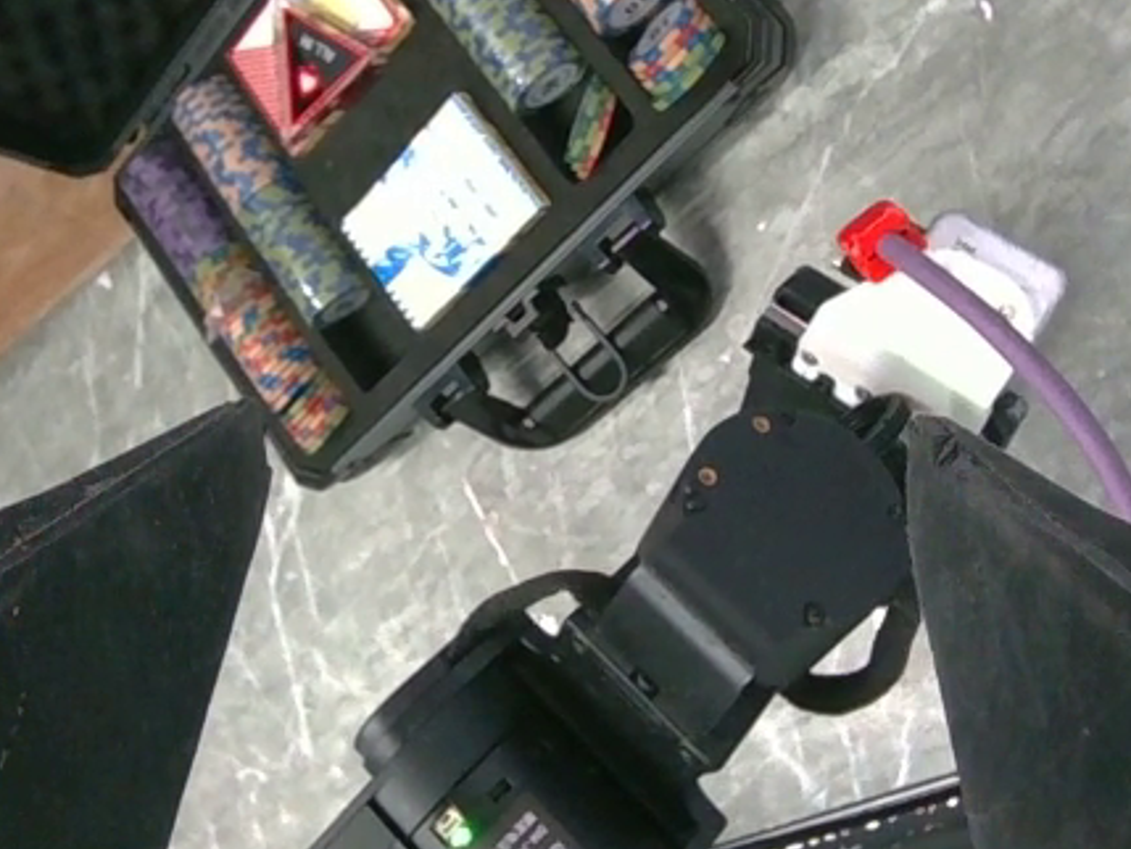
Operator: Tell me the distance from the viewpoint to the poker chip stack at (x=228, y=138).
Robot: Its depth is about 55.8 centimetres.
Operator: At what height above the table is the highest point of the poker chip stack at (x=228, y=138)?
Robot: Its top is 6.7 centimetres up.
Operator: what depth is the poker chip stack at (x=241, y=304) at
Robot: Its depth is about 56.8 centimetres.
